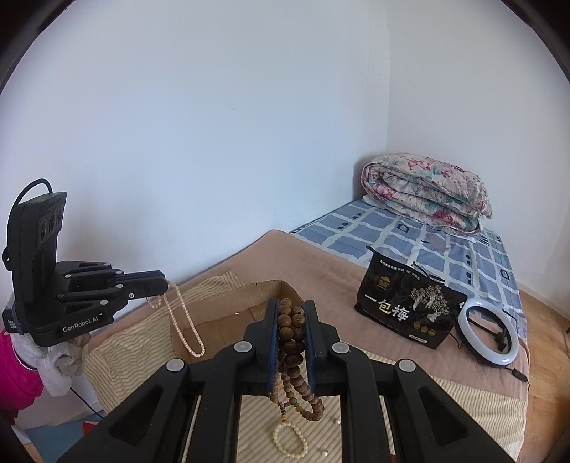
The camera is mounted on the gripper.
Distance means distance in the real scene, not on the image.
**Determine the distance from pixel (234, 273) to pixel (206, 103).**
17.9 inches.

**10 inches: is pixel (206, 103) farther than that from the camera?**
Yes.

**Estimate depth: pixel (286, 288).**
18.7 inches.

**Is it more than 1 inch from the camera to pixel (327, 374)?**
Yes.

**Could you work out the distance between pixel (211, 143) and pixel (286, 288)?**
15.5 inches.

**Determine whether pixel (219, 348) or pixel (211, 143) is closer to the camera.**
Pixel (219, 348).

**What's the range from the camera to pixel (243, 200)?**
24.9 inches.

**What's the distance to pixel (234, 273) from the camera position?**
23.4 inches.

